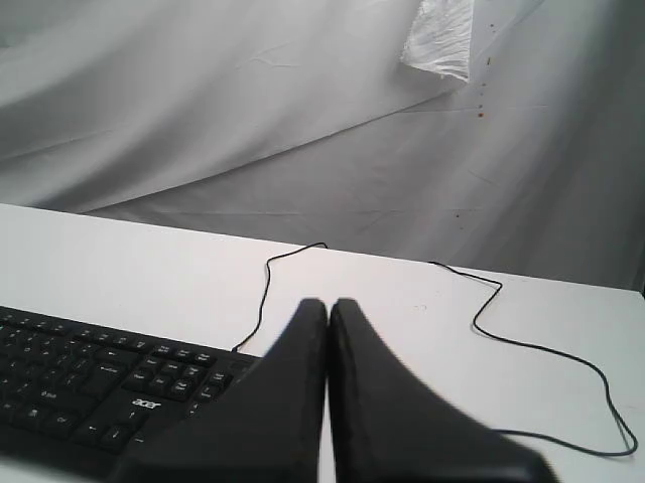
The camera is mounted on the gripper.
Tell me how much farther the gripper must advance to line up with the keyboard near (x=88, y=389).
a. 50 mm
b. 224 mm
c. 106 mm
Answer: b.
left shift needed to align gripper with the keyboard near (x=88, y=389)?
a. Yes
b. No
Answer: a.
